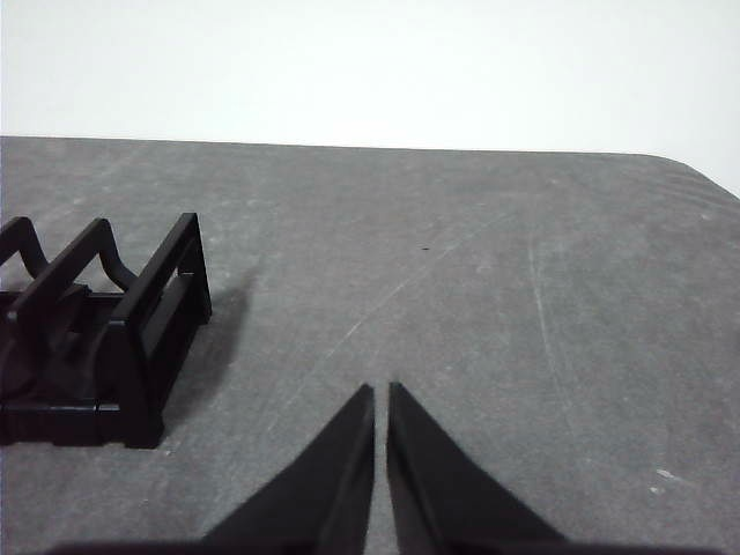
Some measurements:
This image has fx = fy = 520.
Please determine how far apart the surface at (537, 65) and the surface at (22, 513) are.
(A) 67.3 cm
(B) 117.9 cm
(C) 38.5 cm
-> A
Which one is farther, camera-wise: the surface at (644, 206) or the surface at (22, 513)?
(A) the surface at (22, 513)
(B) the surface at (644, 206)
-> B
Estimate the camera's range to the surface at (693, 74).
(A) 67.0 cm
(B) 41.4 cm
-> A
i need the depth for the surface at (183, 157)
(A) 64.3 cm
(B) 265.1 cm
(C) 130.6 cm
-> A
Where along the depth axis is the surface at (12, 165), counting from the camera?
(A) 105.1 cm
(B) 59.3 cm
-> B
Looking at this photo, what's the depth of the surface at (56, 71)?
(A) 96.2 cm
(B) 44.2 cm
(C) 65.2 cm
-> C
Estimate depth: the surface at (537, 65).
(A) 66.2 cm
(B) 138.8 cm
(C) 15.1 cm
(D) 31.6 cm
-> A
Can you estimate how far the surface at (12, 165) is from the surface at (693, 74)?
(A) 83.3 cm
(B) 124.6 cm
-> A
